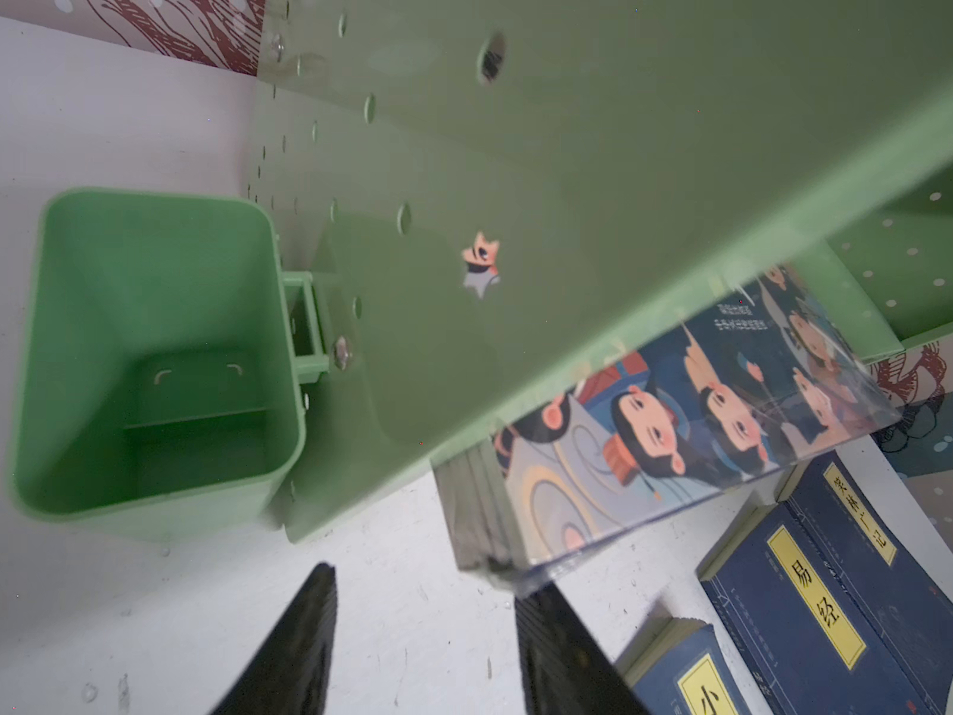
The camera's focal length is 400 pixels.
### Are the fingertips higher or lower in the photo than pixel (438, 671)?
higher

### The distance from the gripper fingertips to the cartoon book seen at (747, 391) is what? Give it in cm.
12.4 centimetres

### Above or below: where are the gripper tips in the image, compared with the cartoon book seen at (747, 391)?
below

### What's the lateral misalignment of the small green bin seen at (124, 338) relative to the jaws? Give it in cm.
12.3 centimetres left

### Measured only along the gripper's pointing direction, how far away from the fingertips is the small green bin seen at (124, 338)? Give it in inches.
3.6 inches

